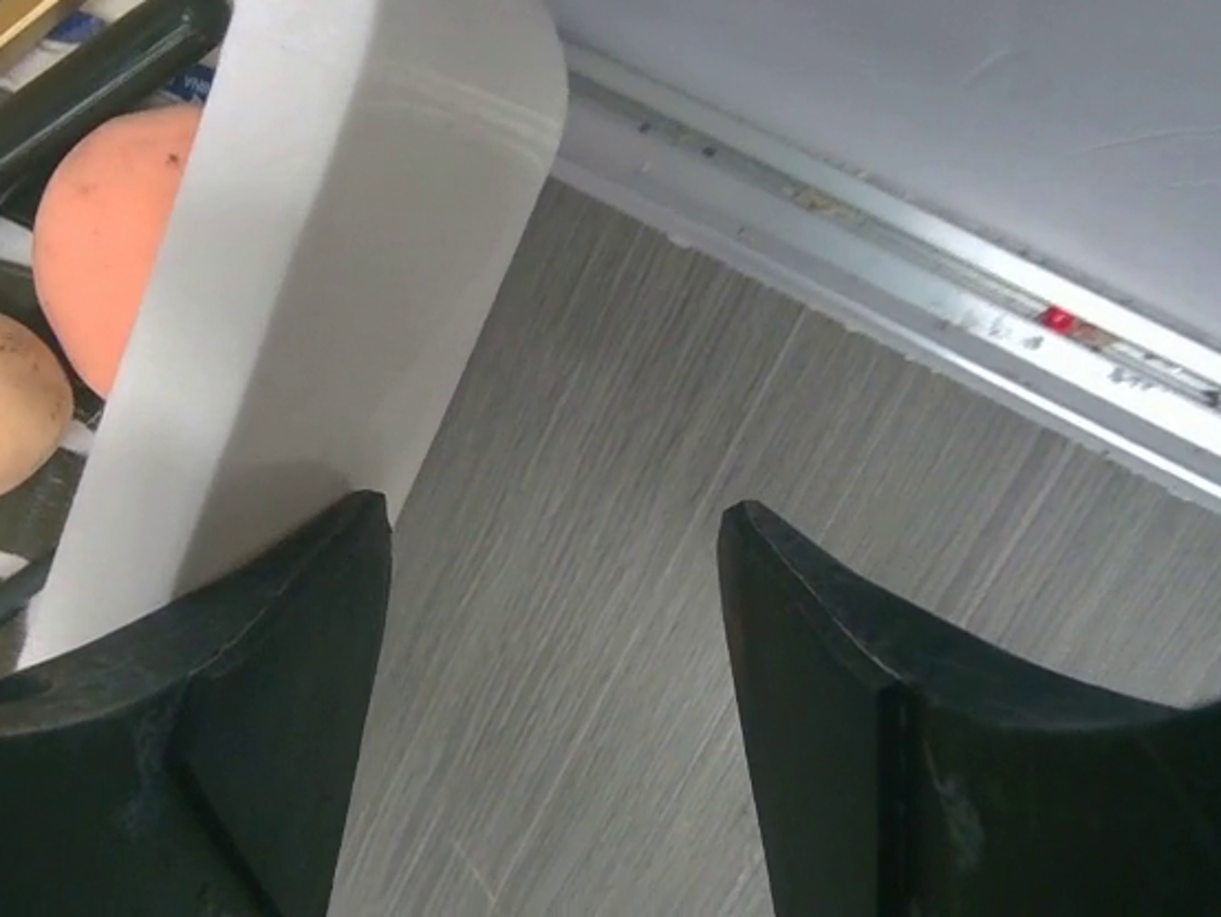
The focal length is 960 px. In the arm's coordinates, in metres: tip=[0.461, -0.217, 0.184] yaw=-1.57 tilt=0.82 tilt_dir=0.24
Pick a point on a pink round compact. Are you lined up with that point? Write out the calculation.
Pink round compact: pixel (106, 201)
Spot straight below the gripper: (682, 414)
Offset right in the picture ~ -0.058 m
Offset up in the picture ~ 0.047 m
Picture right, in the arm's axes = (cos(yaw), sin(yaw)) = (cos(-1.57), sin(-1.57)) = (0.001, -1.000)
Picture up, in the arm's axes = (-sin(yaw), cos(yaw)) = (1.000, 0.001)
Move = offset right * picture right + offset up * picture up = -0.058 * (0.001, -1.000) + 0.047 * (1.000, 0.001) = (0.047, 0.058) m
New position = tip + move = (0.461, -0.217) + (0.047, 0.058) = (0.508, -0.159) m
Distance to move = sqrt(0.047**2 + 0.058**2) = 0.075 m
Lined up (within 0.02 m)? 0.075 >= 0.02, so no
